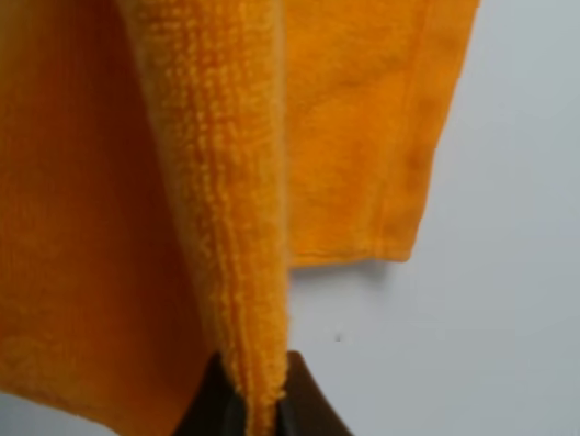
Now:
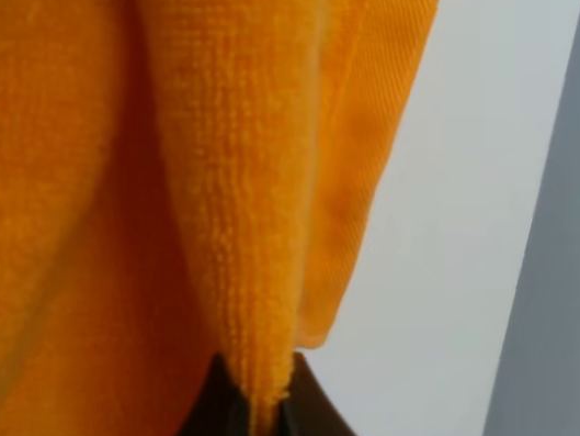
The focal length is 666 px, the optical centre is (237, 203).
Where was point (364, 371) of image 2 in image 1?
[493, 294]
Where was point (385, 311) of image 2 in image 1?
[508, 244]
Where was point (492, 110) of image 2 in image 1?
out of view
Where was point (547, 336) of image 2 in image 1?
out of view
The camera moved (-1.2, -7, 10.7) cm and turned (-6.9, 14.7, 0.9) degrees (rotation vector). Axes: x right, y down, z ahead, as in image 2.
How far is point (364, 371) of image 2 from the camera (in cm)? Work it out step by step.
In image 1: (493, 294)
Lens distortion: small
With the camera's turn undone = (493, 294) rotated by (6.9, -14.7, -0.9) degrees = (310, 207)
Parallax in y = 207 − 371 = -164 px
Pixels from centre = 207 − 203 = 4 px
Depth = (focal length × move down − pixels from centre × move ahead) ÷ parallax = (666 × (-7) − 4 × 10.7) ÷ (-164) = (-4662 − 42.8) ÷ (-164) = -4704.8 ÷ (-164) = 28.7 cm
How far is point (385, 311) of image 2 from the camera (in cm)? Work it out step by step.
In image 1: (508, 244)
Lens distortion: small
With the camera's turn undone = (508, 244) rotated by (6.9, -14.7, -0.9) degrees = (324, 161)
Parallax in y = 161 − 311 = -150 px
Pixels from centre = 161 − 203 = -42 px
Depth = (focal length × move down − pixels from centre × move ahead) ÷ parallax = (666 × (-7) − (-42) × 10.7) ÷ (-150) = (-4662 − (-449.4)) ÷ (-150) = -4212.6 ÷ (-150) = 28.1 cm
